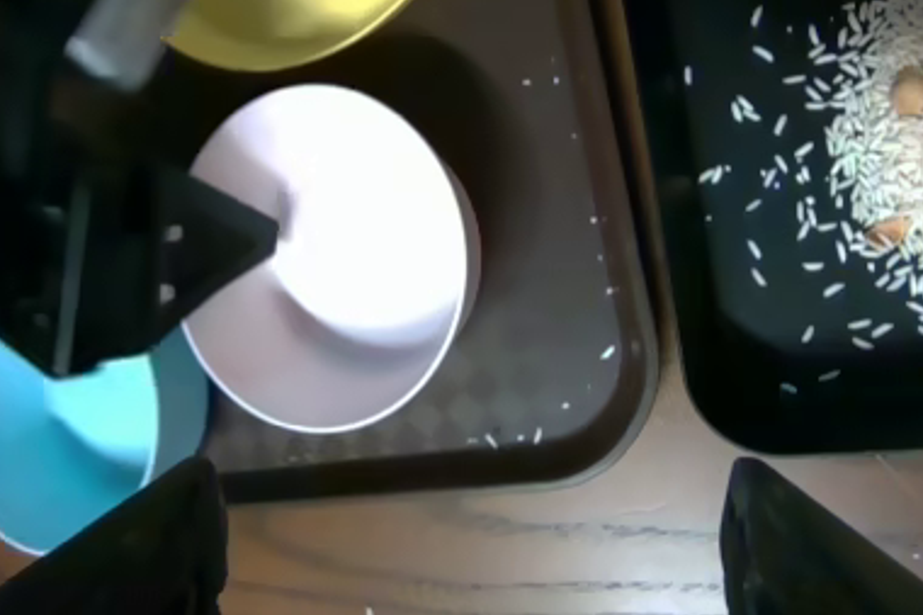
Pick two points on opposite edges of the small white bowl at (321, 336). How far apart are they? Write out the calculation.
Physical size ≈ 12.0 cm
Edge pixels: (326, 430), (342, 87)
Size in pixels = √((342 − 326)² + (430 − 87)²) = 343 px
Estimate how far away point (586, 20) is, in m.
0.28
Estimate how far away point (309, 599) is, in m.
0.33
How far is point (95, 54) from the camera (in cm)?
23.0
